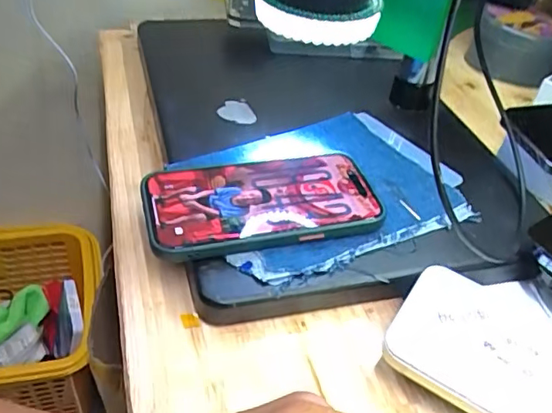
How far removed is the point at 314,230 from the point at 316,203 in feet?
0.066

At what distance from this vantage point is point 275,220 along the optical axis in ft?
1.063

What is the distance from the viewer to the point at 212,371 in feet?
0.936

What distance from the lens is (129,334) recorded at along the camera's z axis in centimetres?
29.4

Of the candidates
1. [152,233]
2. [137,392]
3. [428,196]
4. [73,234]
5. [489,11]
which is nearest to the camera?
[137,392]

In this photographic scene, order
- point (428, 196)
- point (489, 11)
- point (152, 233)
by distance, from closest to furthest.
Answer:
point (152, 233), point (428, 196), point (489, 11)

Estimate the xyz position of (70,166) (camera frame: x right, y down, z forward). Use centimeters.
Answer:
(-30.6, -5.9, 78.5)

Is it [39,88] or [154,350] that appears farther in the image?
[39,88]

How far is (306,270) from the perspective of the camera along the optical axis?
1.016ft

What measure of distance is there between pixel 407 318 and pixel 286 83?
29.3 centimetres

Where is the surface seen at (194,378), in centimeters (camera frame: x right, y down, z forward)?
(-4.3, 9.1, 28.0)

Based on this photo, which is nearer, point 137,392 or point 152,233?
point 137,392

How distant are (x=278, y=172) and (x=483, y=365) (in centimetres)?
16.8

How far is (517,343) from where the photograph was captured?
0.284 meters

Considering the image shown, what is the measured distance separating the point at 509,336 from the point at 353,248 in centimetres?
9.7

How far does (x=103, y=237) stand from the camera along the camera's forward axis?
84.1cm

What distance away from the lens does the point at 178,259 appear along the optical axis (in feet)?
0.990

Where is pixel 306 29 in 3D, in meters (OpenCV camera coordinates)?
(0.015, -0.086, 0.260)

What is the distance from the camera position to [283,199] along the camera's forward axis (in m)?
0.336

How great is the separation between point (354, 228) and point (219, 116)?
158 millimetres

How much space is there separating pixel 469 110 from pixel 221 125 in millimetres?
247

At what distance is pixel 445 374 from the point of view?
0.268 metres

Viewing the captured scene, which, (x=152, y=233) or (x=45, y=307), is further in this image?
(x=45, y=307)
